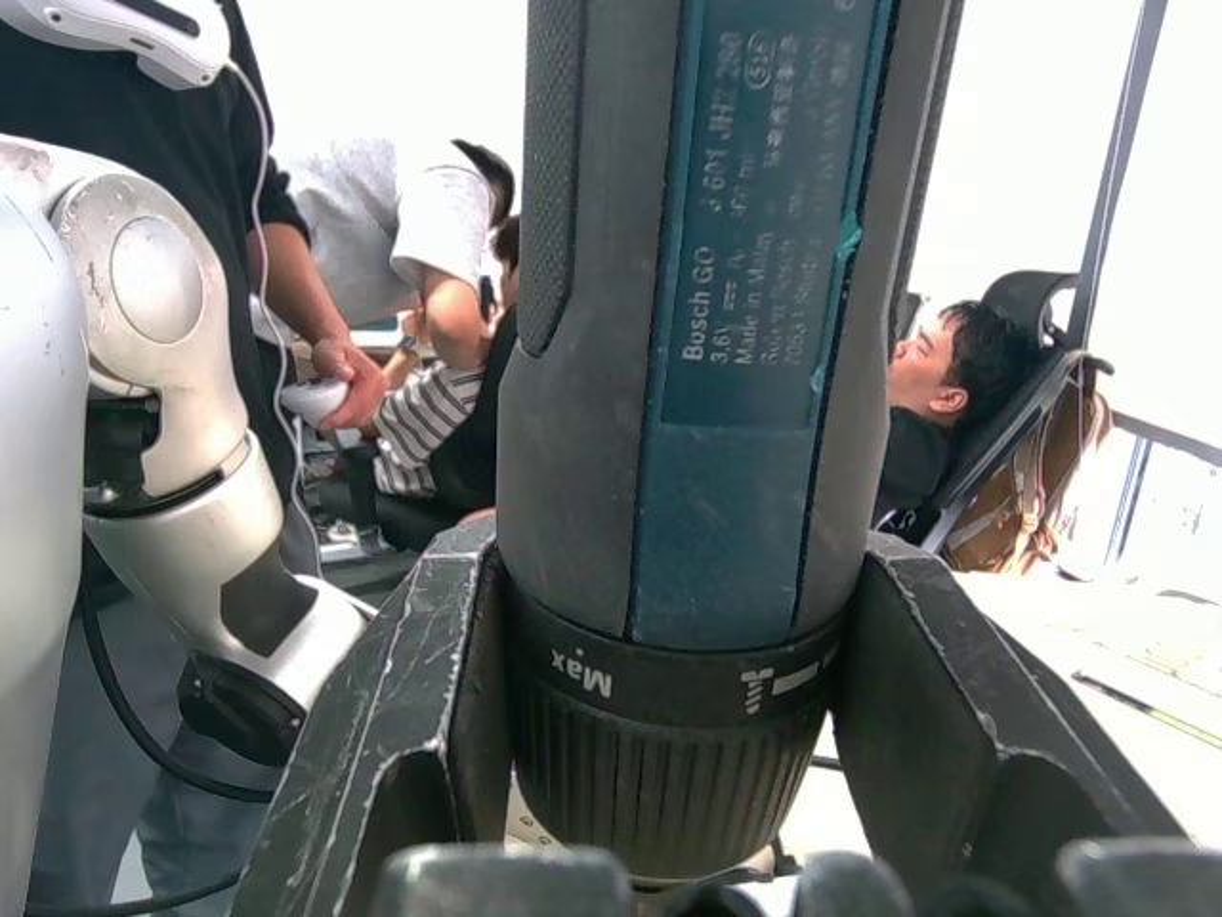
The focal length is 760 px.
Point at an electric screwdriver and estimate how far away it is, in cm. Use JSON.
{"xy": [694, 390], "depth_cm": 6.1}
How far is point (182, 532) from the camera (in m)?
0.265
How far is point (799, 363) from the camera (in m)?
0.062
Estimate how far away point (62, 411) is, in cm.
18.7
